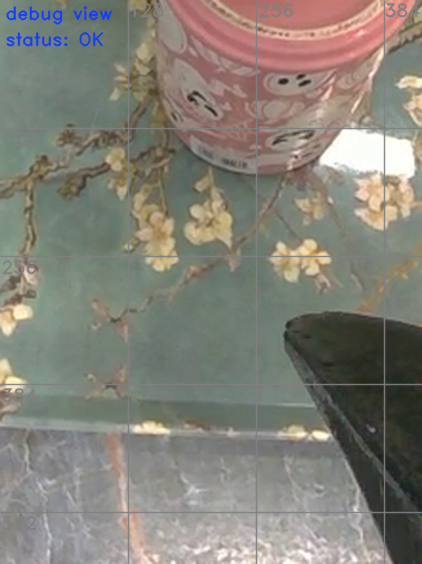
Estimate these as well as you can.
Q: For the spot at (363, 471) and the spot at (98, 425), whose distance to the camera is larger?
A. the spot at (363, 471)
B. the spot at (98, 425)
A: B
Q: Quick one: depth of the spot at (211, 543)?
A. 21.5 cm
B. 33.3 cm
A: B
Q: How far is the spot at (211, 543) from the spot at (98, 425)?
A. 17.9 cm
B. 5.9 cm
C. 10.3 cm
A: B
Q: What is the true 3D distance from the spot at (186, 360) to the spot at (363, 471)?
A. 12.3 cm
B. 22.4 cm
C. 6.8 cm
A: B
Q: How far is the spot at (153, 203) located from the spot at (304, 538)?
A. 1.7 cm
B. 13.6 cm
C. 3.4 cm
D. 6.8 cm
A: B
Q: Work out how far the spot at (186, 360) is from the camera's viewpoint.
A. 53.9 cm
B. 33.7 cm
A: B
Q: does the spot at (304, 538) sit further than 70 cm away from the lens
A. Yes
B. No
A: B
